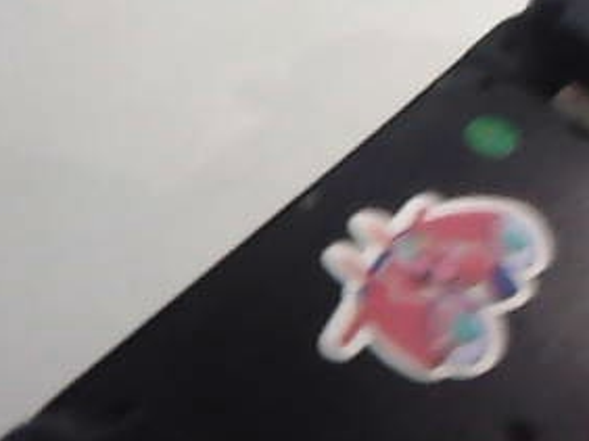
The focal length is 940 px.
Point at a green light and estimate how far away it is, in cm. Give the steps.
Position in the image: (489, 136)
Edges: (464, 136), (519, 136)
Apparent span = 519 - 464 = 55 px
Actual span ≈ 1.2 cm
Depth = focal length * actual span / apparent span = 940 * 1.2 / 55 = 20.5 cm
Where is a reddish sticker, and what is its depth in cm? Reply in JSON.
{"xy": [433, 283], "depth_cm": 16.1}
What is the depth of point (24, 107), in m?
0.183
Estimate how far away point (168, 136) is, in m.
0.192
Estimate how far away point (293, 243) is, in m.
0.158
